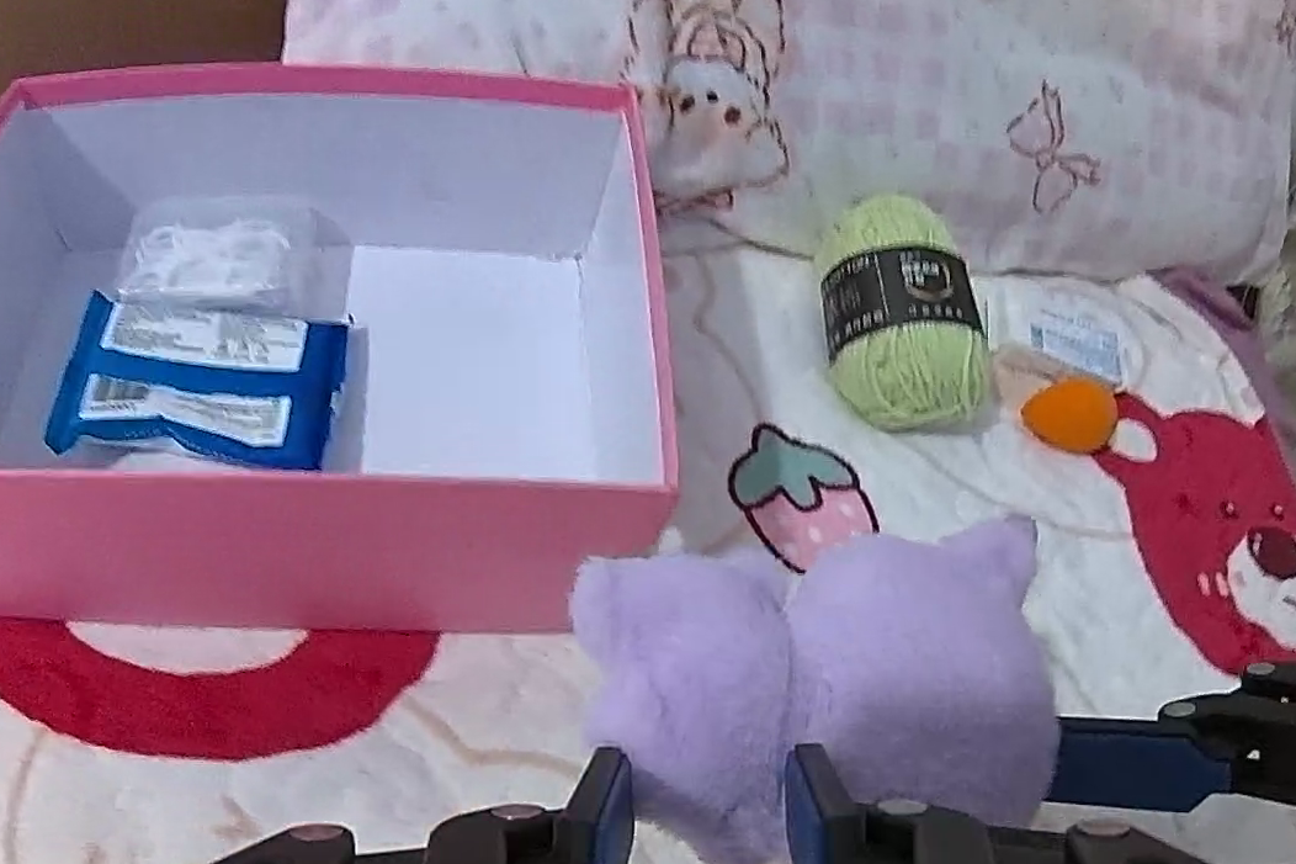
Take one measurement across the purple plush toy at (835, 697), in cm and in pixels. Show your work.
True span ~ 8.8 cm
Edge pixels: (590, 723), (1049, 676)
Span in pixels = sqrt((1049 - 590)**2 + (723 - 676)**2) = 461 px
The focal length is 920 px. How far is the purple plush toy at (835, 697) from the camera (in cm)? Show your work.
Distance = focal length * true span / span in pixels = 920 * 8.8 / 461 = 17.6 cm
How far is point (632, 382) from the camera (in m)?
0.328
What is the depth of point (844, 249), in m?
0.421
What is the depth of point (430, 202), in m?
0.397
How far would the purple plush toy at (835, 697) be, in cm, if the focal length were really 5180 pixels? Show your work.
Distance = focal length * true span / span in pixels = 5180 * 8.8 / 461 = 98.9 cm
